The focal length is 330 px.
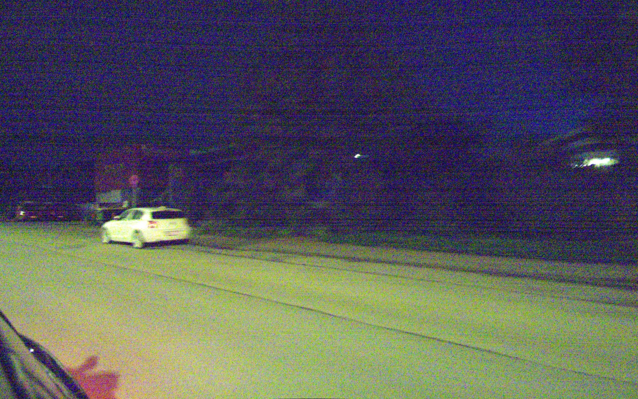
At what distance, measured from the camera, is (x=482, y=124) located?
21.0 metres

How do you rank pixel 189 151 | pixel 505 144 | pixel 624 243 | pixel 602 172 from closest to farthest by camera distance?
1. pixel 624 243
2. pixel 602 172
3. pixel 505 144
4. pixel 189 151

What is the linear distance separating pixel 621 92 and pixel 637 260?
3.31m

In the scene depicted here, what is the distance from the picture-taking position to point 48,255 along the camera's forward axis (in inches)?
424

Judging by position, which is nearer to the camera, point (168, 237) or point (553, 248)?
point (553, 248)

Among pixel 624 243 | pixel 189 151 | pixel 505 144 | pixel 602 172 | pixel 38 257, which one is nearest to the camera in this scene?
pixel 624 243

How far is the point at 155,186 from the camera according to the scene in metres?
32.7

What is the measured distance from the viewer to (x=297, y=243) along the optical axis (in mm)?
11846

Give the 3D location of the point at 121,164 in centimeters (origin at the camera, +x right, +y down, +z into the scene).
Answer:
(-1936, -336, 3336)

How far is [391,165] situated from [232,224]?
8.83m

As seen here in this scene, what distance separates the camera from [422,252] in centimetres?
898

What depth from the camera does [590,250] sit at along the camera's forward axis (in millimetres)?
7169

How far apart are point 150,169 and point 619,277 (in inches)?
1349

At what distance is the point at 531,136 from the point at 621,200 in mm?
14242

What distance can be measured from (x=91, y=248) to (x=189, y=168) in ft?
57.0

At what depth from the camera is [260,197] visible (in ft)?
49.5

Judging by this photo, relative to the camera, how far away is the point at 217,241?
13377 millimetres

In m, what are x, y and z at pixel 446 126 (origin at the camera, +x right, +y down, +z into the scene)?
(8.38, -4.44, 20.95)

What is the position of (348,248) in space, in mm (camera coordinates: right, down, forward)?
(1069, 1509, 10350)

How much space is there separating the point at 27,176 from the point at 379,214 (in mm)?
69505

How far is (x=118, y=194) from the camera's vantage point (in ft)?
111

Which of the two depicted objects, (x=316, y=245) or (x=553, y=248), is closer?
(x=553, y=248)

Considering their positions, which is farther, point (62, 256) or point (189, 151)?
point (189, 151)
